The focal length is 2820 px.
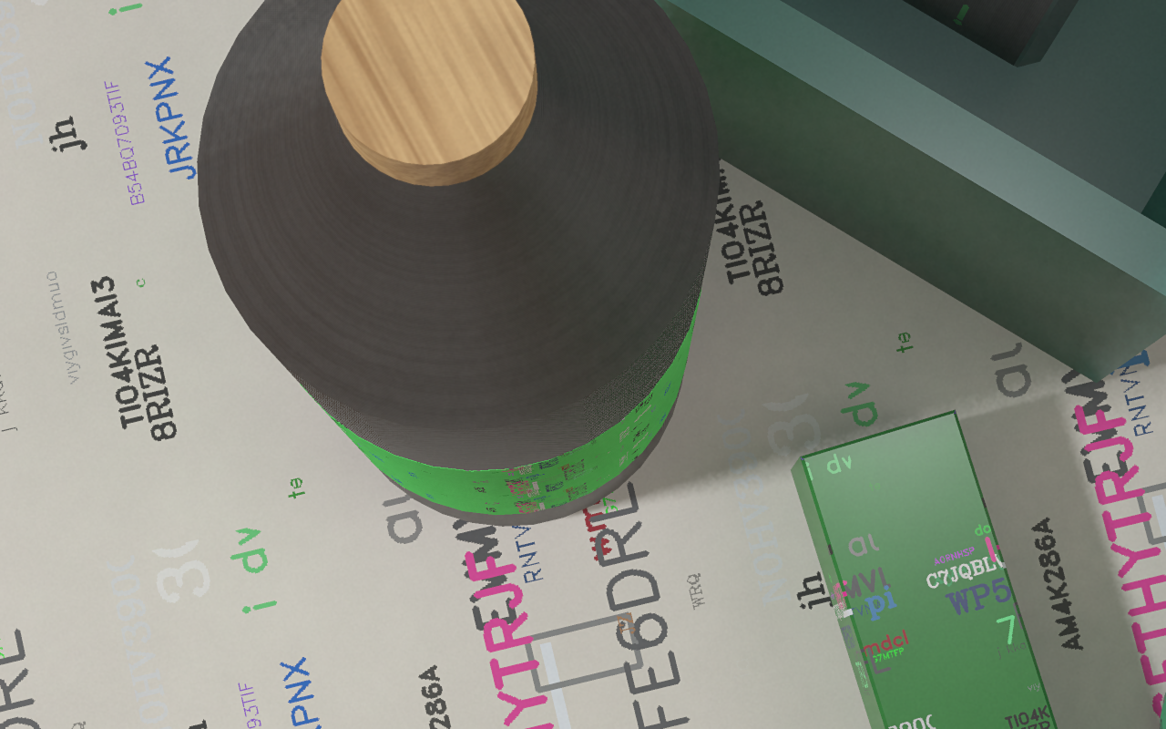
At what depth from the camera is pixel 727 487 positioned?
70.0 centimetres

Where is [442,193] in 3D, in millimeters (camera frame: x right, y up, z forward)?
(-21, 25, 414)

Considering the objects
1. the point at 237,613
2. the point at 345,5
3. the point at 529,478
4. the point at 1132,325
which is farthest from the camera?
the point at 237,613

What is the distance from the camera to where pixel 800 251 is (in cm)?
70.7

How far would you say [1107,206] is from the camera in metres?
0.586

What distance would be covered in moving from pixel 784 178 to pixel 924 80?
4.9 centimetres

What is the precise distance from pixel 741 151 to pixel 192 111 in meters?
0.140

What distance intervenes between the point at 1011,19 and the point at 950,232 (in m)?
0.055

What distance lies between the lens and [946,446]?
664 millimetres

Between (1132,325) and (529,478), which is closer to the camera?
(529,478)

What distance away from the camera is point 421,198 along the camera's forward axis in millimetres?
417

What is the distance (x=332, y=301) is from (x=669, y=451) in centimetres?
26.2

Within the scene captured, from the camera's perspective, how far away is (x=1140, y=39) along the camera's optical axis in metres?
0.710

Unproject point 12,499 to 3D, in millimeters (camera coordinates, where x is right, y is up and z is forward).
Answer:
(-142, -34, 701)

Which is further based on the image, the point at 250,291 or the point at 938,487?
the point at 938,487

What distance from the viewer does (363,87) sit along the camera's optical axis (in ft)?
1.298

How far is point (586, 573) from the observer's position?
0.697m

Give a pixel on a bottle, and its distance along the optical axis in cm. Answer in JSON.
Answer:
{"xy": [469, 233], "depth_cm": 42.6}
